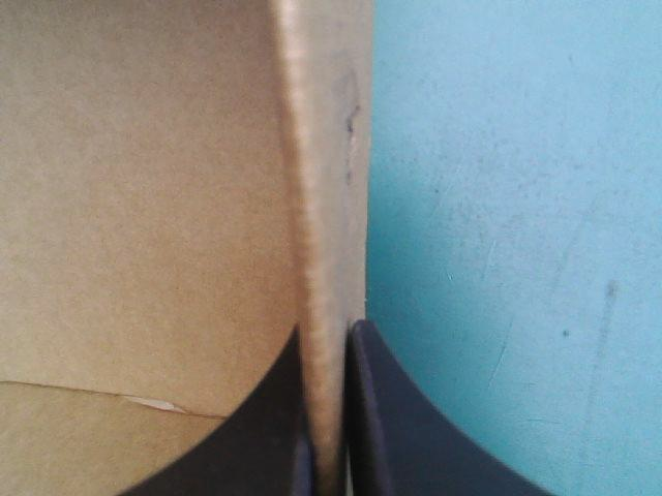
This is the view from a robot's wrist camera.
between the surface at (x=375, y=400) and the surface at (x=481, y=90) which is further from camera
a) the surface at (x=481, y=90)
b) the surface at (x=375, y=400)
Answer: a
At what distance from the camera does the surface at (x=506, y=130) appear?
a) 32.6 cm
b) 15.2 cm
Answer: a
the surface at (x=622, y=401) further than 18 cm from cam
a) Yes
b) No
Answer: a
